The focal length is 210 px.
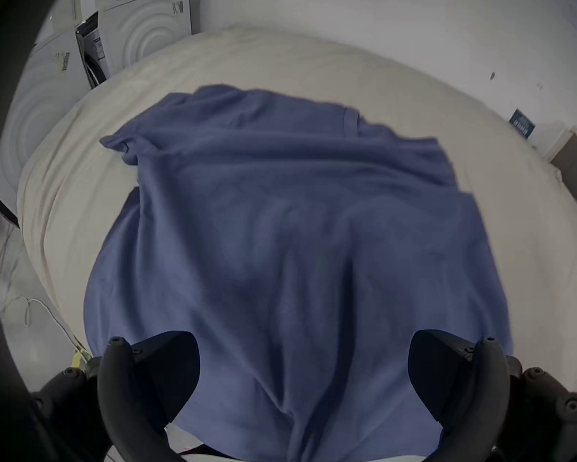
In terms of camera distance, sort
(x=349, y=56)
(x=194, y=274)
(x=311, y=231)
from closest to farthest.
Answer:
(x=194, y=274) < (x=311, y=231) < (x=349, y=56)

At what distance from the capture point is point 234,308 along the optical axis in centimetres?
13.7

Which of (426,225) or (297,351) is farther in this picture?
(426,225)

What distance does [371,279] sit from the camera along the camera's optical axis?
0.152 m

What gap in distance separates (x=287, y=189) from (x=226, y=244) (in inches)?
2.93

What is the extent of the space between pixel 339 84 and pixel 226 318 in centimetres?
40.6

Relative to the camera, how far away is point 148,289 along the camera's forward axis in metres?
0.138

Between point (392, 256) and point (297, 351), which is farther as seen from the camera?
point (392, 256)

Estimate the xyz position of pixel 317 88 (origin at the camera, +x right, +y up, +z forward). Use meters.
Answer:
(0.044, 0.241, 0.296)

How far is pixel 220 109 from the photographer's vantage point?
252 mm

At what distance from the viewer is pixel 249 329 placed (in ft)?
0.429

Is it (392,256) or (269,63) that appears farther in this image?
(269,63)

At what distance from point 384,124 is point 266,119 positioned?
0.561 feet

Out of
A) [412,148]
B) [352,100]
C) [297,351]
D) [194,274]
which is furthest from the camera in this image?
[352,100]

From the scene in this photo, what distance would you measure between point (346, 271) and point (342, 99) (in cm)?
27.9

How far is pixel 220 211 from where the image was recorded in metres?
0.174

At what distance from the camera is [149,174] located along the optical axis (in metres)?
0.190

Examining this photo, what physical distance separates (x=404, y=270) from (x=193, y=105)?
1.140 ft

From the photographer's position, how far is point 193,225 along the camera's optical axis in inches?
6.51

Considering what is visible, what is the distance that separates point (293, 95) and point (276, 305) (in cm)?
29.6

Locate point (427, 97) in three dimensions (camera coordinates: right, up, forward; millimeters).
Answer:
(340, 339, 368)

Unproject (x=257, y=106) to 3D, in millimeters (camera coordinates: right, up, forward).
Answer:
(-46, 176, 258)

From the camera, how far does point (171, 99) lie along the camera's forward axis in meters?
0.273
